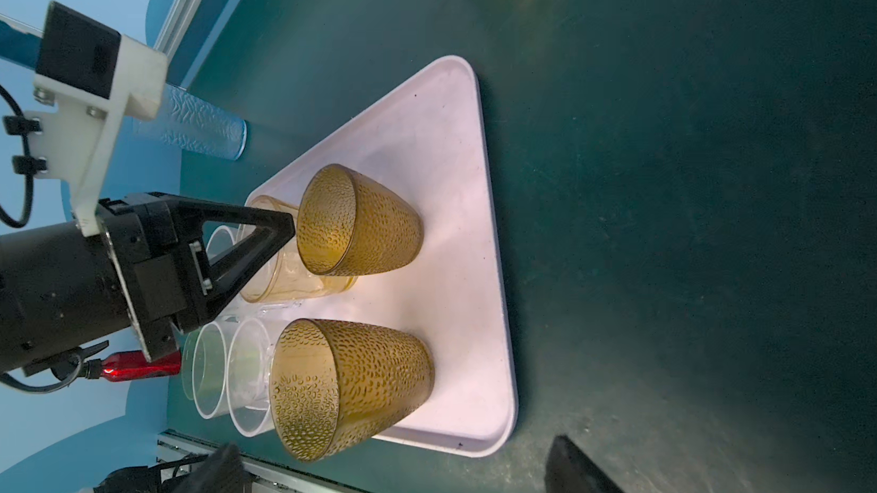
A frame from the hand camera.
Tell me the actual length of the dimpled amber tumbler located at (x=352, y=375).
[A] 11.0 cm
[B] 23.7 cm
Answer: [A] 11.0 cm
Please tell me the depth of the tray located at (x=412, y=140) as seen from the camera.
[A] 30.7 cm
[B] 18.6 cm
[C] 50.7 cm
Answer: [A] 30.7 cm
